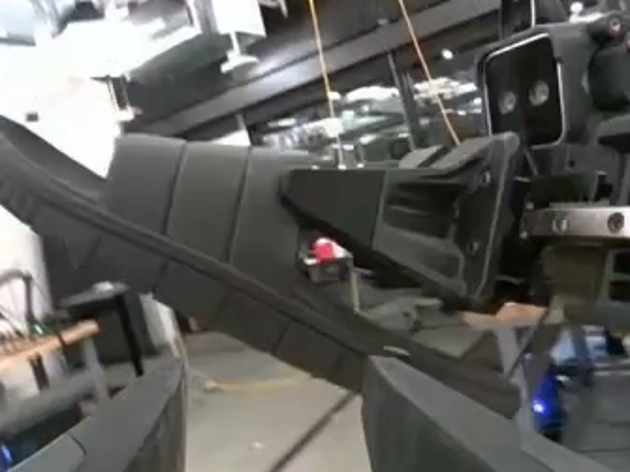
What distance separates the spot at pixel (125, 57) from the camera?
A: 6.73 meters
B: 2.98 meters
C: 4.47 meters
C
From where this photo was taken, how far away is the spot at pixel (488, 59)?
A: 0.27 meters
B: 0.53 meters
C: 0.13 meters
A
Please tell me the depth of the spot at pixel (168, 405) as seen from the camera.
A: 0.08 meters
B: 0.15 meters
A
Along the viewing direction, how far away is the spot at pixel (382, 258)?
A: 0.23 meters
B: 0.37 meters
A
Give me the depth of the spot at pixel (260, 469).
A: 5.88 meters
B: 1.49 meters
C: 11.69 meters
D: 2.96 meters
D
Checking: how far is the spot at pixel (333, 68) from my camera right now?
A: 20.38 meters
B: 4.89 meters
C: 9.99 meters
B
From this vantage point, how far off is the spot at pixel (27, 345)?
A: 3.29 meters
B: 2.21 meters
A
